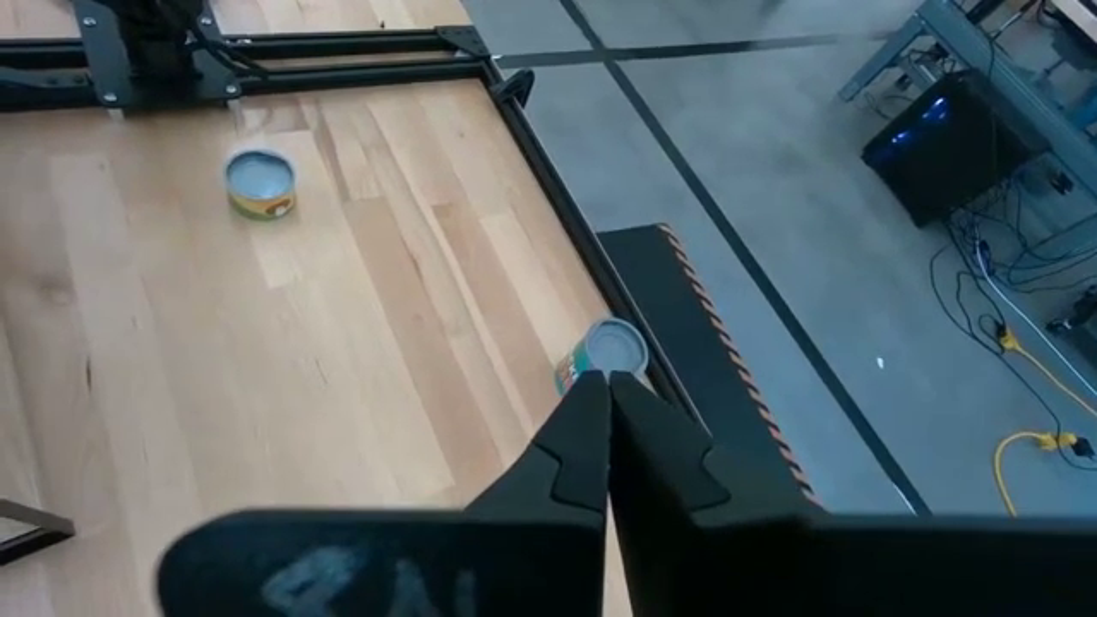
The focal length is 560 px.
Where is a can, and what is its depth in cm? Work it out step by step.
Location: (611, 350)
Opposite edges: (559, 361), (643, 343)
Size in pixels = sqrt((643 - 559)^2 + (361 - 343)^2) = 86 px
Real size ≈ 8.6 cm
Distance from the camera = focal length * real size / size in pixels = 560 * 8.6 / 86 = 56.0 cm
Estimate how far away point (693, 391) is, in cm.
167.7
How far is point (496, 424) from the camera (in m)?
0.535
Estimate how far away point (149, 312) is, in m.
0.479
